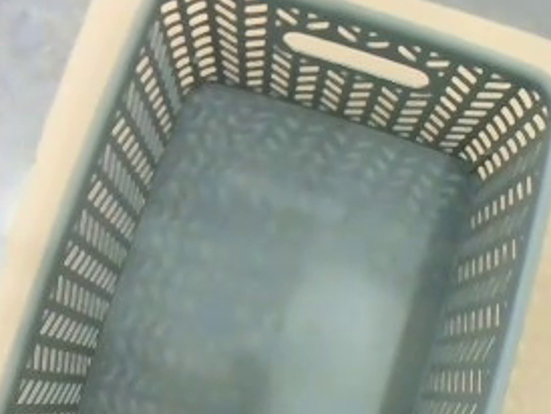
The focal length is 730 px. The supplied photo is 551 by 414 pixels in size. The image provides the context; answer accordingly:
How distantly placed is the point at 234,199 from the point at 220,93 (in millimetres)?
73

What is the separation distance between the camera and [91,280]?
0.400 metres

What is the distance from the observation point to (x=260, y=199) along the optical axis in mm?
463

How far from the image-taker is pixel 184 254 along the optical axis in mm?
454

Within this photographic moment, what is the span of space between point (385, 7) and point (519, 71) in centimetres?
16.6

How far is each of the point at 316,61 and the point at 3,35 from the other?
1.208 m

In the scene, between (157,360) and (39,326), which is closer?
(39,326)

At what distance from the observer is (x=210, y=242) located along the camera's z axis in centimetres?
45.6

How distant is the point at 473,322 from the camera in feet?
1.265

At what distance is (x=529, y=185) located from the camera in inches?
14.28

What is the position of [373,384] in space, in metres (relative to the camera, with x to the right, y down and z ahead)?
(0.060, 0.110, 0.439)

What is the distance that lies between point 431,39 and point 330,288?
0.170m

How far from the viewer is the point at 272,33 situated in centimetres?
40.2

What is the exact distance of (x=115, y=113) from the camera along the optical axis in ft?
1.175

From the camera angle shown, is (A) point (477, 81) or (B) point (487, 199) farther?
(B) point (487, 199)

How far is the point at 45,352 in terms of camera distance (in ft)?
1.160

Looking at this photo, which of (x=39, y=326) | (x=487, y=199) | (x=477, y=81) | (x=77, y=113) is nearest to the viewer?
(x=39, y=326)

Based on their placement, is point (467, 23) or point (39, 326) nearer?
point (39, 326)

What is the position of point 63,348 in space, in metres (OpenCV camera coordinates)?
(-0.115, 0.075, 0.377)

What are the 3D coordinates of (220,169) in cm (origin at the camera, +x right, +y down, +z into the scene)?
(-3.5, -2.4, 46.7)

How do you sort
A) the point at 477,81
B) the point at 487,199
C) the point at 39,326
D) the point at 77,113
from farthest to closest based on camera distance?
the point at 77,113 → the point at 487,199 → the point at 477,81 → the point at 39,326

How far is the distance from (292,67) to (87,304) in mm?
183

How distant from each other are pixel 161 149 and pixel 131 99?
8.8 centimetres
